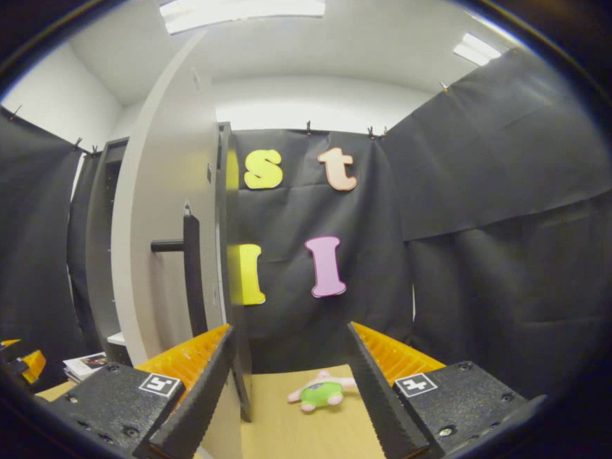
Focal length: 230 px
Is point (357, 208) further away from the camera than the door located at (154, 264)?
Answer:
yes
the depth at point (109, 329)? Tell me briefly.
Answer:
The estimated depth of point (109, 329) from the camera is 37.5cm.
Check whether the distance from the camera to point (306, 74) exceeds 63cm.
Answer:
yes
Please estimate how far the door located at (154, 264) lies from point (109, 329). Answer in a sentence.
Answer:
The estimated distance from point (109, 329) to the door located at (154, 264) is 56.4cm.
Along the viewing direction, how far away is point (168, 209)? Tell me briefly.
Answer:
The camera is separated from point (168, 209) by 17.6cm.
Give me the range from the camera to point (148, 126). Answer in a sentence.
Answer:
The distance between the camera and point (148, 126) comes out to 11.8cm.
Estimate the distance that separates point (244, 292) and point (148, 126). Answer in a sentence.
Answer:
The vector from point (244, 292) to point (148, 126) has a length of 88.1cm.
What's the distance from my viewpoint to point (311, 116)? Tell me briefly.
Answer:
In this image, the depth of point (311, 116) is roughly 119.0cm.
